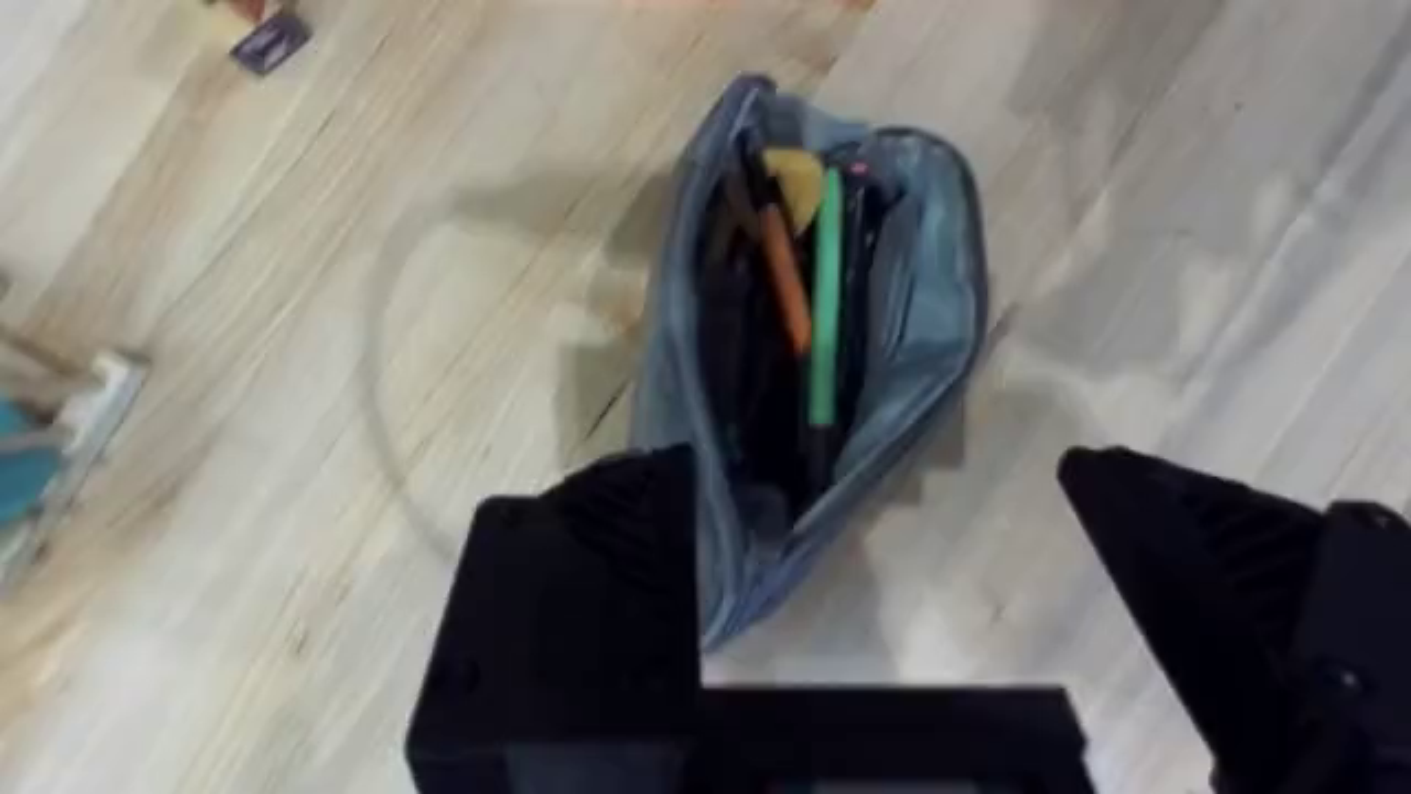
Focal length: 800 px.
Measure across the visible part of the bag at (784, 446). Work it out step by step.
Actual size: about 20.9 cm
Edges: (740, 632), (861, 126)
Size in the image = sqrt((861 - 740)^2 + (632 - 126)^2) = 520 px
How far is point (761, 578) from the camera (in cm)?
28.5
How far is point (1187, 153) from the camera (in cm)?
37.9
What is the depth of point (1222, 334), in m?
0.39
